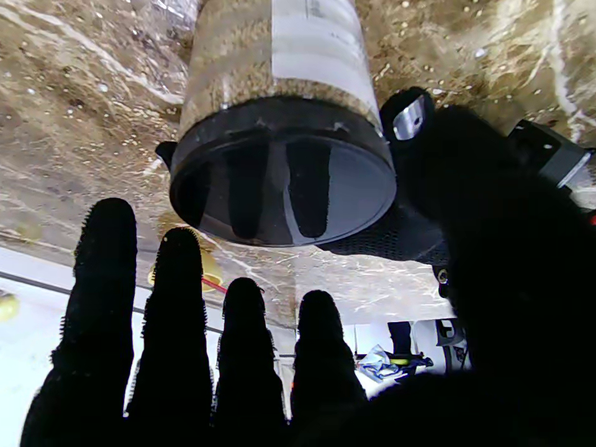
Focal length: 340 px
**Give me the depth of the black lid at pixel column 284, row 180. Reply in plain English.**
It's roughly 94 mm from the lens.

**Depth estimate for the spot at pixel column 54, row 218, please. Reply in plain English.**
It's roughly 342 mm from the lens.

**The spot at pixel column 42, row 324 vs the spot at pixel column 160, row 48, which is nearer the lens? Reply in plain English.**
Looks like the spot at pixel column 160, row 48.

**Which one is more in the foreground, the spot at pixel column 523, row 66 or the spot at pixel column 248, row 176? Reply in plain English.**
The spot at pixel column 248, row 176, by the look of it.

